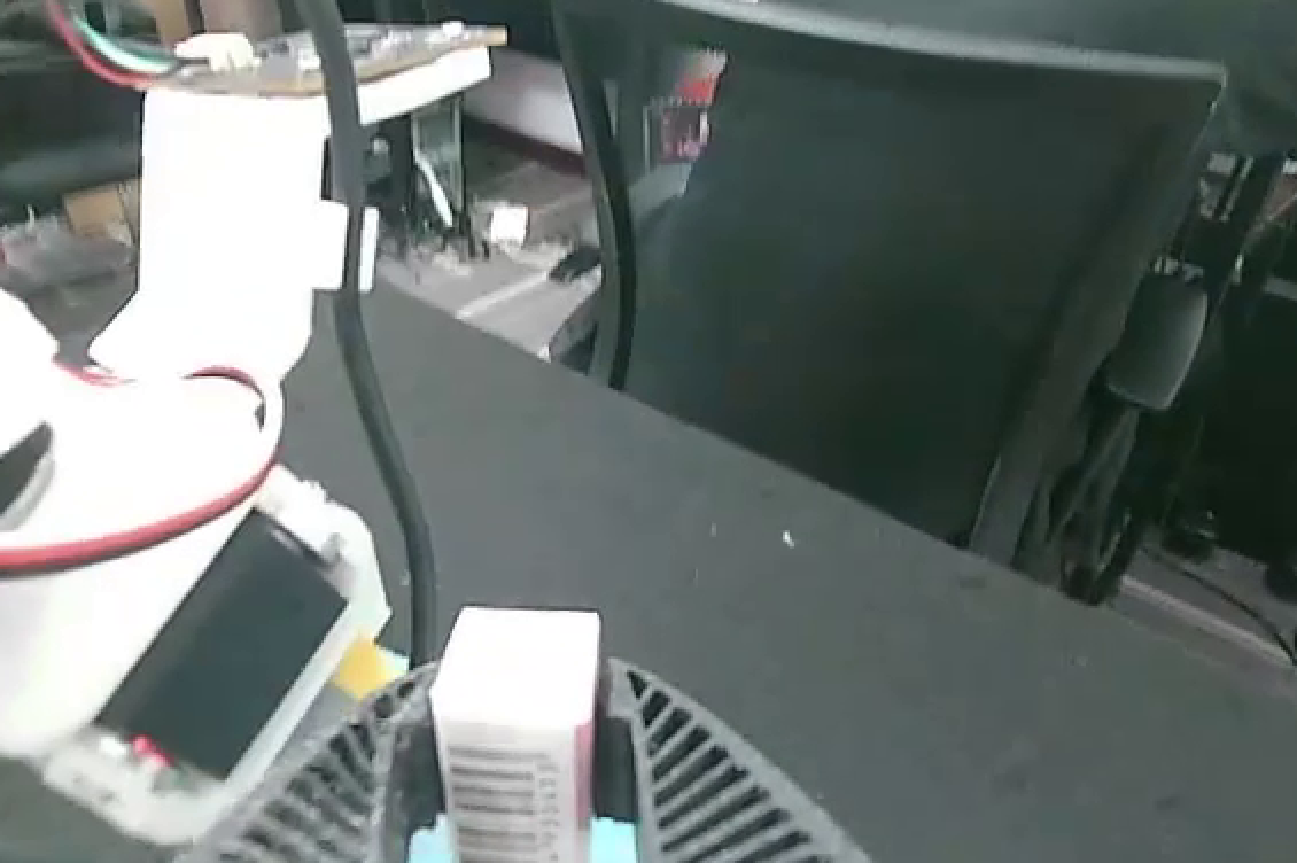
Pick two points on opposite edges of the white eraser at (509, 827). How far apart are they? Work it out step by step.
Physical size ≈ 1.7 cm
Edge pixels: (450, 826), (588, 830)
Size in the image = √((588 - 450)² + (830 - 826)²) = 138 px
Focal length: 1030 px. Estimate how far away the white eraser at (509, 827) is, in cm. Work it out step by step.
Distance = focal length · physical size / size in the image = 1030 · 1.7 / 138 = 12.7 cm
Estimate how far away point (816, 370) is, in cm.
70.8
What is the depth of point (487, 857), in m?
0.127
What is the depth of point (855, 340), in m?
0.680
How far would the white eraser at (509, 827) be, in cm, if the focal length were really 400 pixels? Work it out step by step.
Distance = focal length · physical size / size in the image = 400 · 1.7 / 138 = 4.9 cm
